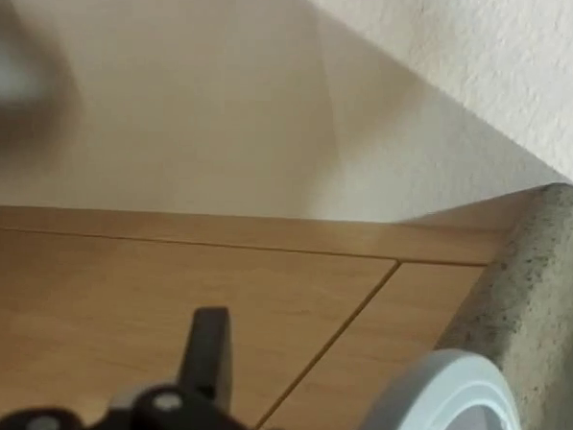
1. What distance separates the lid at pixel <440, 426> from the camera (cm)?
Approx. 20 centimetres
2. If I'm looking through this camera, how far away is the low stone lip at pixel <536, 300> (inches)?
Approx. 14 inches
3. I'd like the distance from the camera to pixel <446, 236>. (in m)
Approx. 0.50 metres
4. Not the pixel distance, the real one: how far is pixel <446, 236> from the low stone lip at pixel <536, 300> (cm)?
Approx. 15 centimetres
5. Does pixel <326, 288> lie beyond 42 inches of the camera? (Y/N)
N
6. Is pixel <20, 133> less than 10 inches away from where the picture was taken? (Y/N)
N
